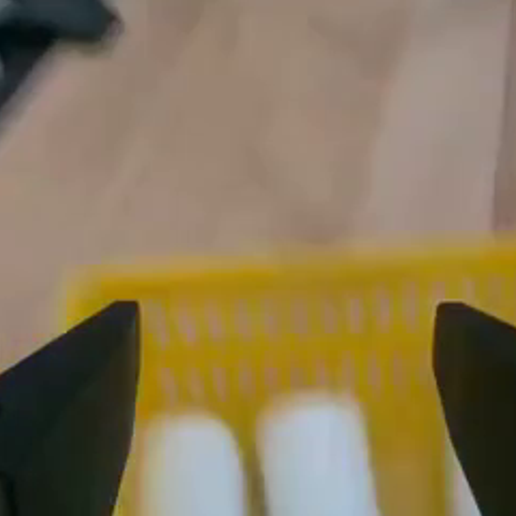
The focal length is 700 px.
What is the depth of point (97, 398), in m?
0.08
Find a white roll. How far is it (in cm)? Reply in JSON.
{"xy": [312, 439], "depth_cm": 16.8}
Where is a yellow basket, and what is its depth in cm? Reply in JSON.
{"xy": [265, 330], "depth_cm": 17.9}
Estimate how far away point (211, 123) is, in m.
0.28
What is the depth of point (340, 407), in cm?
17.5
